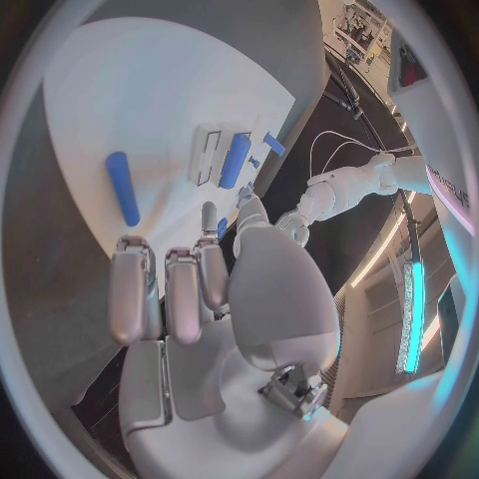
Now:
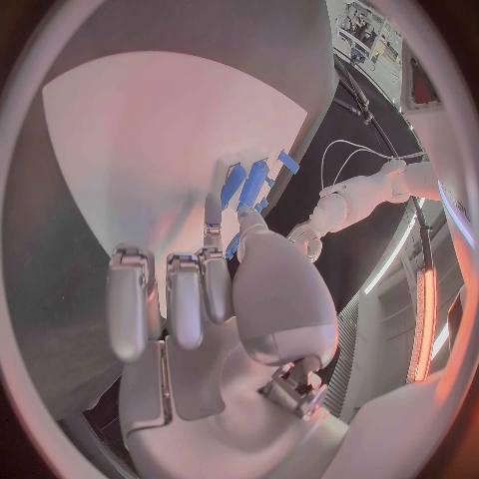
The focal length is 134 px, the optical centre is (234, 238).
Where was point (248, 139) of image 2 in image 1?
[231, 112]
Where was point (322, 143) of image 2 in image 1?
[312, 133]
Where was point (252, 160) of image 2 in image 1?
[234, 131]
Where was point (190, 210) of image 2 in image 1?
[169, 178]
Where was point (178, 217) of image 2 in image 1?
[156, 183]
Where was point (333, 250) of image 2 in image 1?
[320, 240]
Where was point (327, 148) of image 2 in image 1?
[316, 137]
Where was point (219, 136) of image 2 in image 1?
[199, 103]
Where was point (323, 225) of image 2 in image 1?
[311, 213]
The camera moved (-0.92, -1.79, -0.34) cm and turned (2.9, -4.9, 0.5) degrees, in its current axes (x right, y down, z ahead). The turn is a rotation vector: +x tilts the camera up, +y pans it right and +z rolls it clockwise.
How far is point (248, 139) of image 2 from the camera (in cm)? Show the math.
Same point in image 1: (231, 112)
Lens distortion: too large to triangulate
Estimated depth ≈ 13.3 cm
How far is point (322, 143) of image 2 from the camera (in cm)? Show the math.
Same point in image 1: (312, 133)
Lens distortion: too large to triangulate
Estimated depth ≈ 52.0 cm
